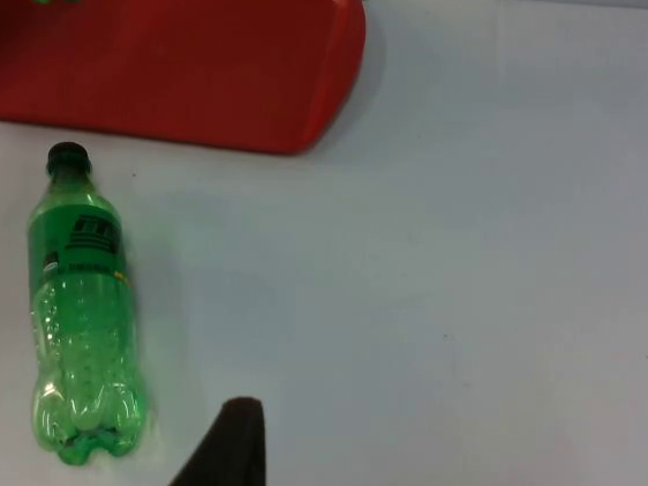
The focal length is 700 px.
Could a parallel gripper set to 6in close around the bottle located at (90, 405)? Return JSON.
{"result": true}
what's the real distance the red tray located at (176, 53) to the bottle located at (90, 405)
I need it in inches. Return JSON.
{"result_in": 15.2}
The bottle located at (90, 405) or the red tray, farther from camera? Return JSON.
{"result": "red tray"}
